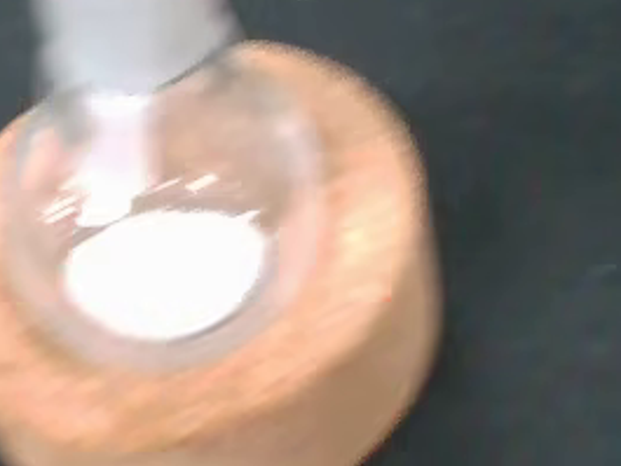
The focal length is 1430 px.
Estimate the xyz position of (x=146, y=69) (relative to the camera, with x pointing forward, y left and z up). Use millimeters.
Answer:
(187, 21, 22)

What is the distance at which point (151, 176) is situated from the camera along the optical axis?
206mm

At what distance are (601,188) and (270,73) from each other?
0.200 ft

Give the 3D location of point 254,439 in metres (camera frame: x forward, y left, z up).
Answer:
(0.204, 0.008, -0.030)

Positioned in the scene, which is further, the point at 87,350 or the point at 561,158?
the point at 561,158

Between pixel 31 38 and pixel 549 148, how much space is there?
0.367ft

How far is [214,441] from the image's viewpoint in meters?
0.201

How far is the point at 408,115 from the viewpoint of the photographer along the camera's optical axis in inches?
10.59

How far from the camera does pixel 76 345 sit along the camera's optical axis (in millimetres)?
212

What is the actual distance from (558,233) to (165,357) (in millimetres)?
76

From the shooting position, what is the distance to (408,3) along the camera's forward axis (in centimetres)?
28.7

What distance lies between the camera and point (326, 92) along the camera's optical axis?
9.20 inches

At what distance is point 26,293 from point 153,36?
0.055 m

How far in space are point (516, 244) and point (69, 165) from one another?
0.081 metres

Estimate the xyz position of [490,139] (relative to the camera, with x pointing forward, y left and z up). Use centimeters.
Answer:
(26.3, -3.2, 1.7)

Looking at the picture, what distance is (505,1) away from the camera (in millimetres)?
283

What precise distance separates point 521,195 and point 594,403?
0.141 ft

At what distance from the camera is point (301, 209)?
0.719ft

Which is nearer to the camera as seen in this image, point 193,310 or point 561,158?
point 193,310

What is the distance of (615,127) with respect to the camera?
0.260 m
